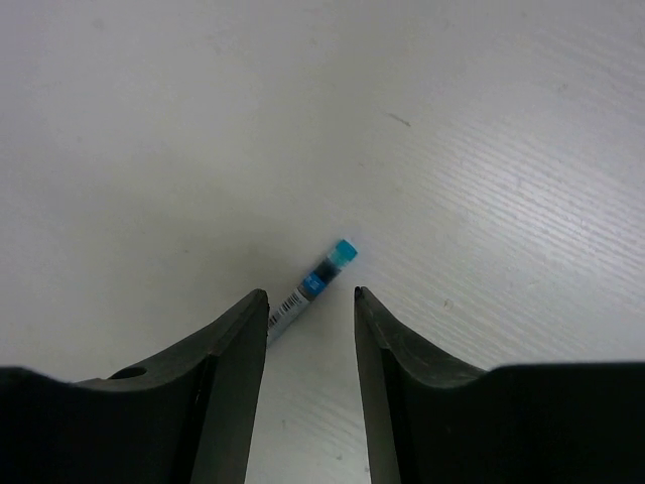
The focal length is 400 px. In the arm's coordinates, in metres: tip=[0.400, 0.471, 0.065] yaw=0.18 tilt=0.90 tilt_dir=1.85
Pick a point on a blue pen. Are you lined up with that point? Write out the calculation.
Blue pen: at (344, 252)
Where the gripper would land if it went straight down: (320, 289)
Gap right in the image ≈ 0.011 m
Gap up in the image ≈ 0.016 m
Image right, in the arm's axes = (cos(yaw), sin(yaw)) = (cos(0.18), sin(0.18)) = (0.984, 0.179)
Image up, in the arm's axes = (-sin(yaw), cos(yaw)) = (-0.179, 0.984)
Move = gap right · image right + gap up · image up = 0.011 · (0.984, 0.179) + 0.016 · (-0.179, 0.984) = (0.008, 0.018) m
New position = tip + move = (0.400, 0.471) + (0.008, 0.018) = (0.408, 0.489) m
Length of the move = √(0.008² + 0.018²) = 0.01970 m
Lined up (within 0.02 m)? 0.01970 < 0.02, so yes
